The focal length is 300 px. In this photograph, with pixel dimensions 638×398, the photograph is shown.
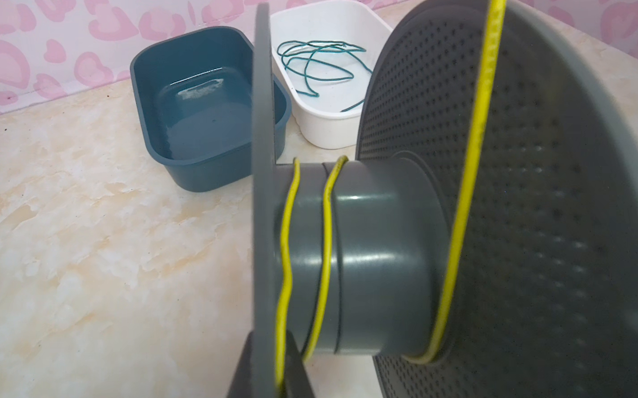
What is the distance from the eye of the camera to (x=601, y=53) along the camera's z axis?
499 mm

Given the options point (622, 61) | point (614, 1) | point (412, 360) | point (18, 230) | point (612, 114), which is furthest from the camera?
point (614, 1)

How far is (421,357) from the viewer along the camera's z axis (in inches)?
4.84

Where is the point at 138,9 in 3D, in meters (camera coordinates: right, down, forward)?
(-0.288, -0.284, 0.420)

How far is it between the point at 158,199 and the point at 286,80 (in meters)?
0.200

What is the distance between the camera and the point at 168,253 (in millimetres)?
294

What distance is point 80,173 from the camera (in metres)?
0.341

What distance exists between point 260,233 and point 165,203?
310 millimetres

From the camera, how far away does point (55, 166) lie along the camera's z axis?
0.346m

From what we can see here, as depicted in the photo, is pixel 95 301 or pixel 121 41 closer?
pixel 95 301

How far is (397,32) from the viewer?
0.131 m

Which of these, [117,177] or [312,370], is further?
[117,177]

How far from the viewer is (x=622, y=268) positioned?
64mm

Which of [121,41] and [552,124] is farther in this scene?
[121,41]

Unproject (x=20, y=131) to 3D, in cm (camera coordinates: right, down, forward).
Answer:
(-44.9, -9.5, 37.8)

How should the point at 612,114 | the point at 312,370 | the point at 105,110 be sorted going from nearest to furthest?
the point at 612,114 → the point at 312,370 → the point at 105,110

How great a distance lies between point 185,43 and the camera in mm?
408

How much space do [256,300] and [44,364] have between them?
0.305 m

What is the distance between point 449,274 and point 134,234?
1.021 feet

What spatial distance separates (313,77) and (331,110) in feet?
0.185

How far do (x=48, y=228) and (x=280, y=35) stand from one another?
40.0 centimetres

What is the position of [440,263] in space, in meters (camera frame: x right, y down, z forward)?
(0.040, 0.020, 0.113)

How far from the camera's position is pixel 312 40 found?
19.09 inches
